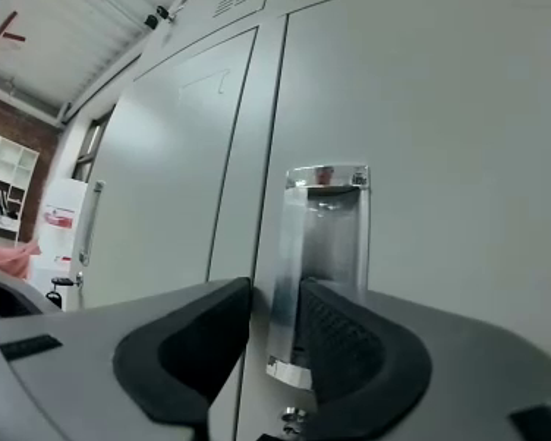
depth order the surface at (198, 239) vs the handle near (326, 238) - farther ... The surface at (198, 239)
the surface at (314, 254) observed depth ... 113 mm
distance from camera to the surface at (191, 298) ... 84 mm
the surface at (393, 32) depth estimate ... 92 mm
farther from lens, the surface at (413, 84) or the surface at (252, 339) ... The surface at (252, 339)
